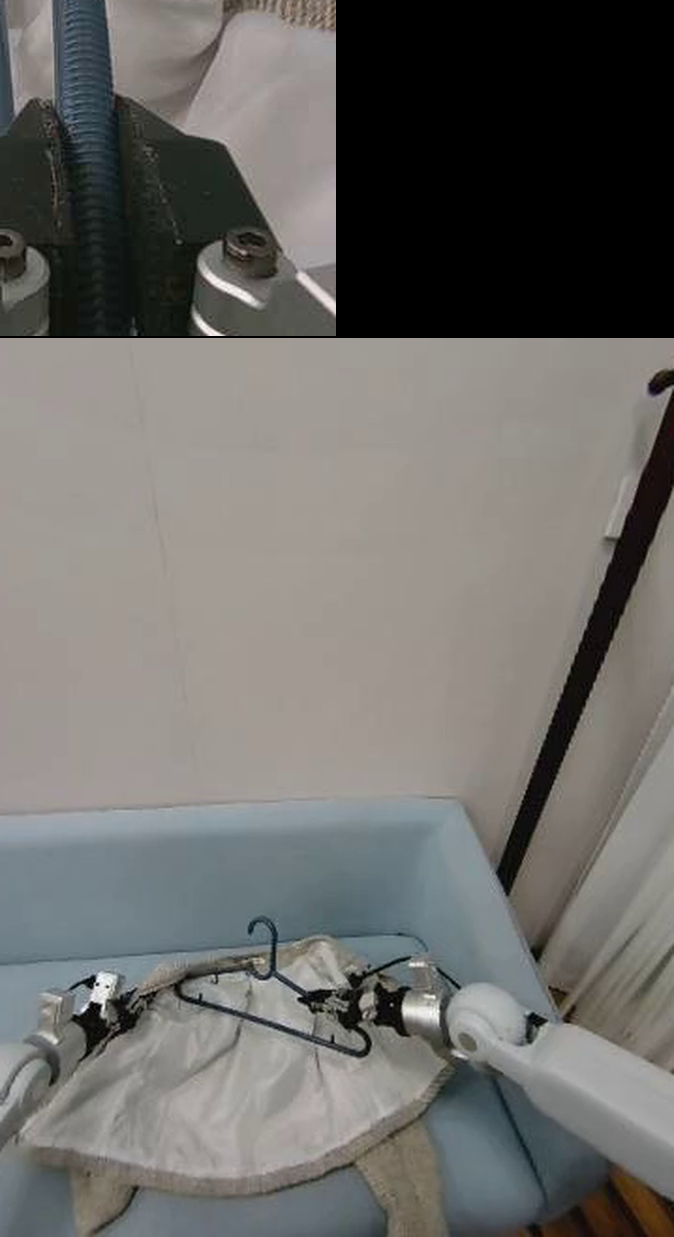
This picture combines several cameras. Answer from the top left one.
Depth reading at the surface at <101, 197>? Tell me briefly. Close to 12.1 cm.
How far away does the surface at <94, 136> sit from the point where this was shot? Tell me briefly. 12.8 cm, roughly.
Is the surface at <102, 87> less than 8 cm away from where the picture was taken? No.
